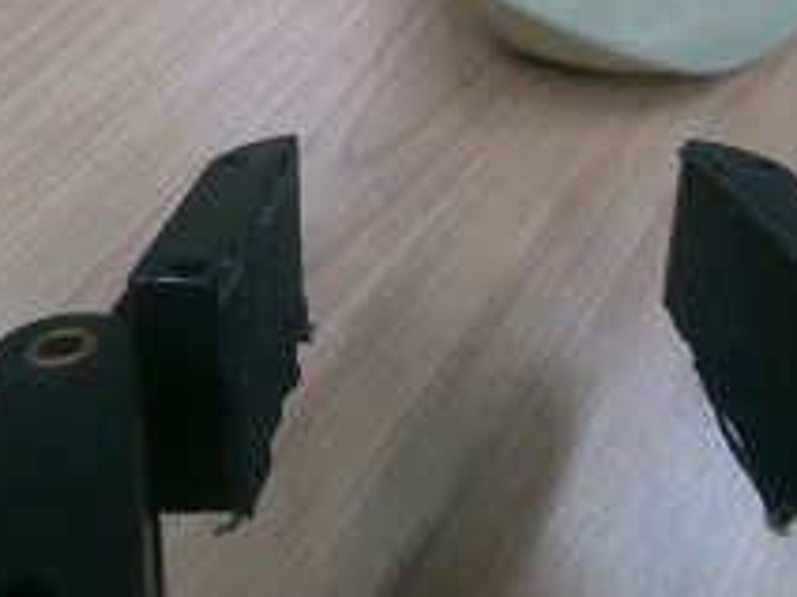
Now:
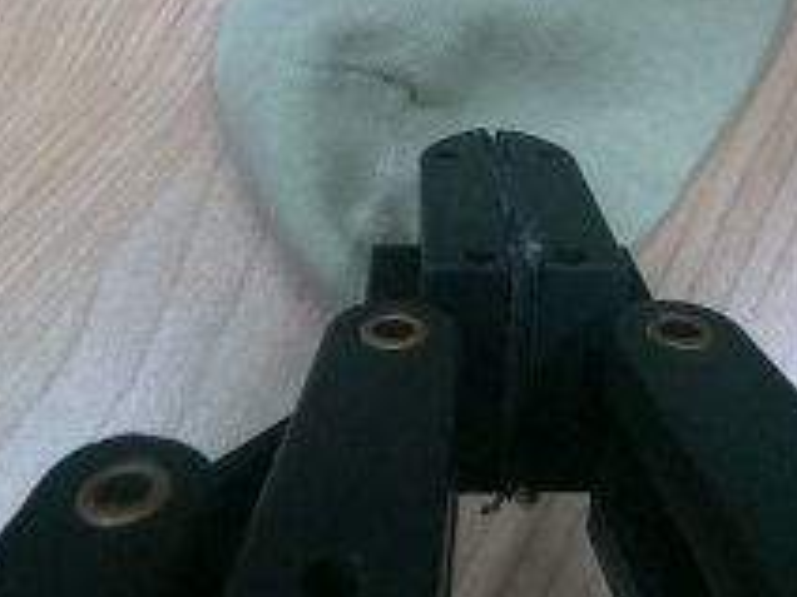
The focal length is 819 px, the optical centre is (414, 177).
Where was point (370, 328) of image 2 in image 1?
on the gripper
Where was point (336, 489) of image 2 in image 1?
on the gripper
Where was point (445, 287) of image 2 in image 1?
on the gripper
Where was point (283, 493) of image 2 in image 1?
on the gripper
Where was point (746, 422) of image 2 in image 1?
on the gripper
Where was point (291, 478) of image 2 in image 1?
on the gripper
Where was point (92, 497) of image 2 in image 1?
on the gripper
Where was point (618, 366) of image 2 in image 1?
on the gripper
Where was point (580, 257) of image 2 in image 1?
on the gripper
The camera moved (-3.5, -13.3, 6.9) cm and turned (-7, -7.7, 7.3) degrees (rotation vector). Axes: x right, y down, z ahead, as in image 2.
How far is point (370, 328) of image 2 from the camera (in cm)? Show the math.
Same point in image 1: it moves with the camera, so can't triangulate
Depth: about 7.2 cm
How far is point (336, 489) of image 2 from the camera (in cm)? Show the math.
Same point in image 1: it moves with the camera, so can't triangulate
Depth: about 5.4 cm
